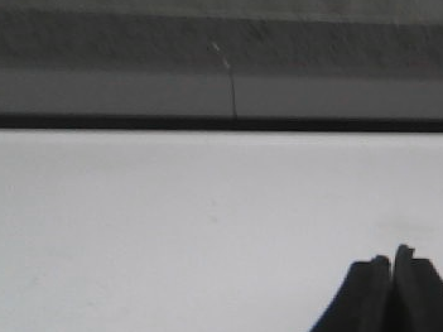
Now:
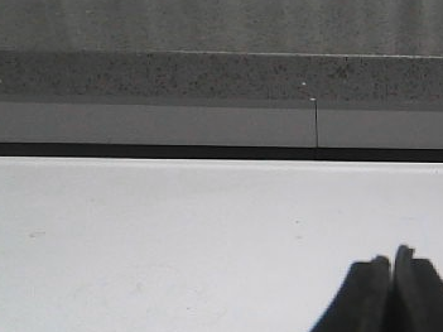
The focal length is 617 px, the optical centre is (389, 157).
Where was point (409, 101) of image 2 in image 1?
[332, 67]
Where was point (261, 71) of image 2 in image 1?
[168, 34]
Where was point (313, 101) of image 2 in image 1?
[227, 67]
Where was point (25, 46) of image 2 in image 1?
out of view
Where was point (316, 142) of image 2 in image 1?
[230, 111]
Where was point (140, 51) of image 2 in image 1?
[26, 10]
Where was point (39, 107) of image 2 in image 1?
out of view
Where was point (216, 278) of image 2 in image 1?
[121, 266]
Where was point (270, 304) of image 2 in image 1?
[182, 294]
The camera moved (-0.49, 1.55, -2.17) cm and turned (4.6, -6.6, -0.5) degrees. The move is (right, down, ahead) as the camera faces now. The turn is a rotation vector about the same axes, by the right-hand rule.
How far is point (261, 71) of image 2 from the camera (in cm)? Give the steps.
Match in image 1: (168, 34)
Lens distortion: small
With the camera's turn undone = (168, 34) rotated by (-4.6, 6.6, 0.5) degrees = (248, 87)
Disparity in y = 87 − 71 = 16 px
Pixels from centre = 87 − 157 = -70 px
Depth = (focal length × move down − pixels from centre × move ahead) ÷ disparity = (617 × 1.55 − (-70) × (-2.17)) ÷ 16 = (956.35 − 151.9) ÷ 16 = 804.45 ÷ 16 = 50.3 cm
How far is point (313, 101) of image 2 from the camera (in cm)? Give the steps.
Match in image 1: (227, 67)
Lens distortion: small
With the camera's turn undone = (227, 67) rotated by (-4.6, 6.6, 0.5) degrees = (303, 118)
Disparity in y = 118 − 101 = 17 px
Pixels from centre = 118 − 157 = -39 px
Depth = (focal length × move down − pixels from centre × move ahead) ÷ disparity = (617 × 1.55 − (-39) × (-2.17)) ÷ 17 = (956.35 − 84.63) ÷ 17 = 871.72 ÷ 17 = 51.3 cm
